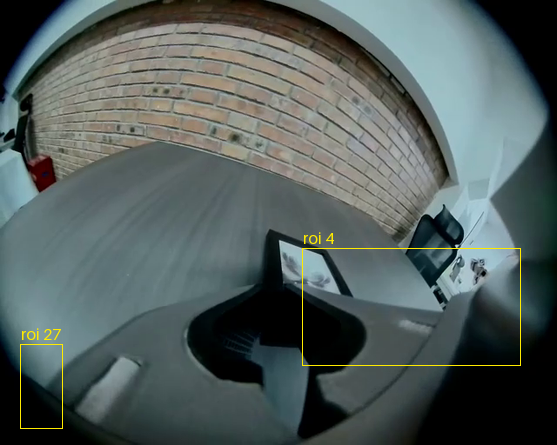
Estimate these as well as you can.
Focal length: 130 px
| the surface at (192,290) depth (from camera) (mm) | 118 |
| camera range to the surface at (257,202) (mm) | 315 |
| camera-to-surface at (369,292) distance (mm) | 208 |
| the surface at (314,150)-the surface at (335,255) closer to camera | surface at (335,255) |
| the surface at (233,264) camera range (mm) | 165 |
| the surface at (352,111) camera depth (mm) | 416 |
